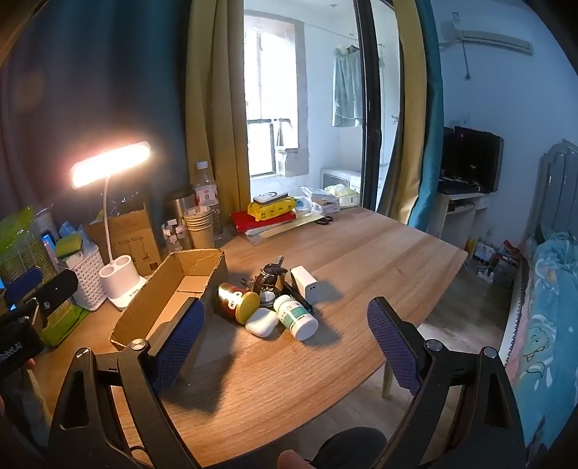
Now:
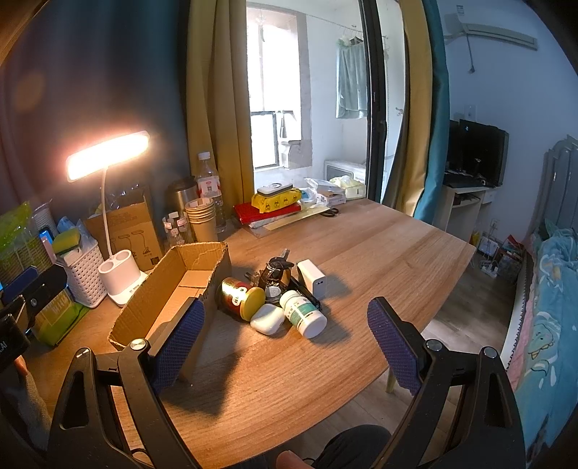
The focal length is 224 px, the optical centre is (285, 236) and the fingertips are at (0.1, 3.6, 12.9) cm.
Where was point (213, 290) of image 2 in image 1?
[210, 294]
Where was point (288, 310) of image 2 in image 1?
[281, 313]
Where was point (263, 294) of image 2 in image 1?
[257, 299]
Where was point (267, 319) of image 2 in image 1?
[262, 322]
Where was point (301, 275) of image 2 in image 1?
[295, 280]
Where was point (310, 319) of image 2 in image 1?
[302, 322]
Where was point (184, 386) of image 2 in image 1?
[181, 385]
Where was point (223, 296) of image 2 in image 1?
[220, 300]
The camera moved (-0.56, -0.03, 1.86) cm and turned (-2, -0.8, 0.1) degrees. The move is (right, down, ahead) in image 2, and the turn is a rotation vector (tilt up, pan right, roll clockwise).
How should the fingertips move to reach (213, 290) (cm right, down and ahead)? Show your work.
Match in image 1: (210, 294)
Lens distortion: small
With the camera's turn undone = (210, 294) rotated by (2, 0.8, -0.1) degrees = (214, 286)
Parallax in y = 286 - 290 = -4 px, too small to triangulate
Depth ~ 33.4 cm
Right of the camera ~ -11.4 cm
Down from the camera ~ 8.6 cm
Offset = (right, down, depth) - fingertips = (-11.4, 8.6, 33.4) - (0.1, 3.6, 12.9) = (-11.5, 5.0, 20.5) cm
Is that point where the fingertips would close? no
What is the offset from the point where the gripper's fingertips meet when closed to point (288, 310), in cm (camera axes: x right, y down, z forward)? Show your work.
Match in image 1: (281, 313)
Lens distortion: small
With the camera's turn undone = (281, 313) rotated by (2, 0.8, -0.1) degrees = (284, 304)
Parallax in y = 304 - 310 = -6 px, too small to triangulate
Depth ~ 32.2 cm
Right of the camera ~ 0.4 cm
Down from the camera ~ 11.1 cm
Offset = (right, down, depth) - fingertips = (0.4, 11.1, 32.2) - (0.1, 3.6, 12.9) = (0.3, 7.5, 19.3) cm
Is that point where the fingertips would close? no
